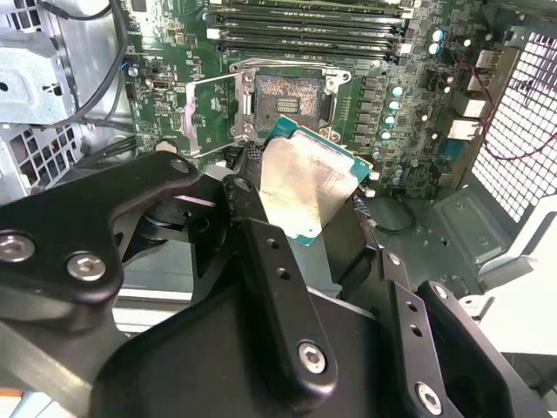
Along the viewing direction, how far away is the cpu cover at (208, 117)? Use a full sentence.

The cpu cover at (208, 117) sits 32cm from the camera.

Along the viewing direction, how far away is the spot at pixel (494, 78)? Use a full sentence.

The spot at pixel (494, 78) sits 27cm from the camera.

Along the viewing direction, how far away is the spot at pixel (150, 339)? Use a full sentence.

The spot at pixel (150, 339) sits 6cm from the camera.

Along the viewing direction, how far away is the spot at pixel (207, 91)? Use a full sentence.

The spot at pixel (207, 91) sits 30cm from the camera.

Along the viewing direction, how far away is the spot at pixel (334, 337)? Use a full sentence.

The spot at pixel (334, 337) sits 8cm from the camera.

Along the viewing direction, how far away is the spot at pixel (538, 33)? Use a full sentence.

The spot at pixel (538, 33) sits 23cm from the camera.

